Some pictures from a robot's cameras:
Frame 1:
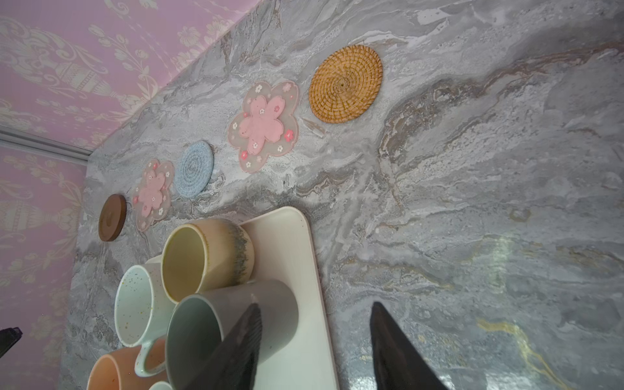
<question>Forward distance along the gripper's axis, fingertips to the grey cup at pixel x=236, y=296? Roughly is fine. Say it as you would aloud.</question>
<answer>Eighty-six millimetres.</answer>
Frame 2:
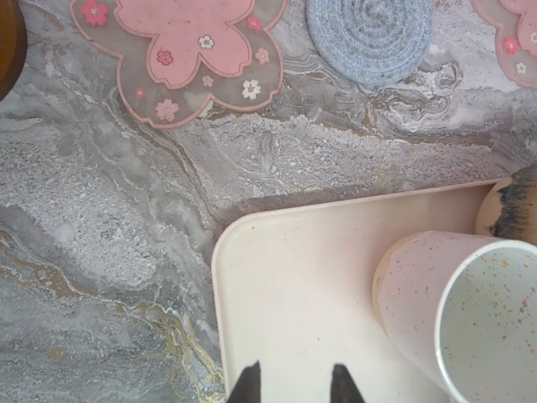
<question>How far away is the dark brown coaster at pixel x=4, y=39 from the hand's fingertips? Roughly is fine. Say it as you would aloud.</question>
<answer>Two hundred sixty-six millimetres.</answer>
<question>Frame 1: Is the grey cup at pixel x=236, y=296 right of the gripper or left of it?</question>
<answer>Left.</answer>
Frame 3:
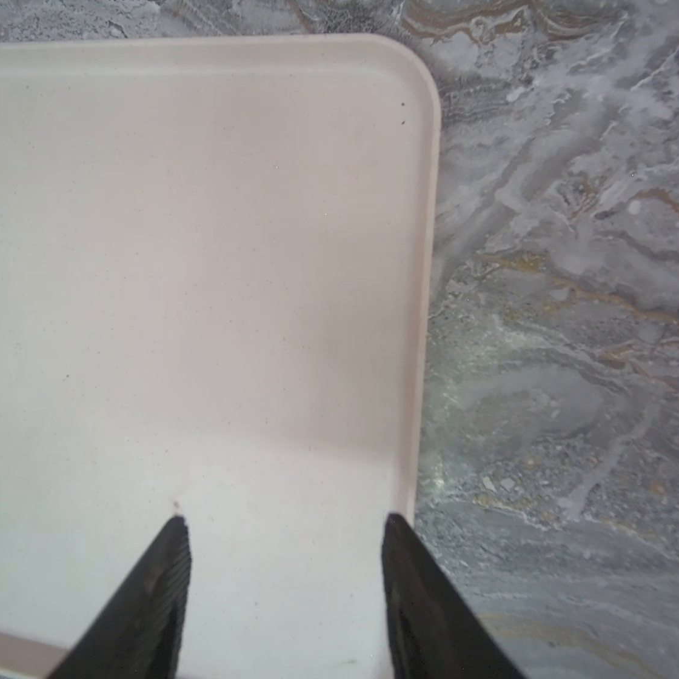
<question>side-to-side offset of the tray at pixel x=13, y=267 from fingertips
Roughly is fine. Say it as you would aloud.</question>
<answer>Left: one hundred thirty-two millimetres.</answer>
